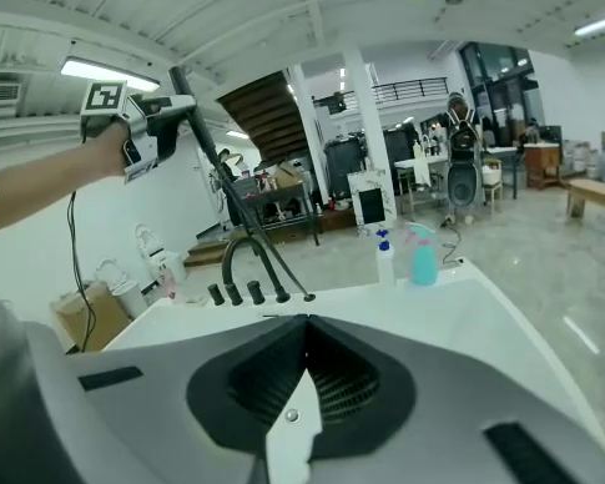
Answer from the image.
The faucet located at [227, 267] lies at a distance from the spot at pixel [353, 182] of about 1.96 m.
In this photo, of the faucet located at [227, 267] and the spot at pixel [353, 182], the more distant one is the spot at pixel [353, 182].
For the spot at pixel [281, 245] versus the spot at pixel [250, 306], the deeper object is the spot at pixel [281, 245].
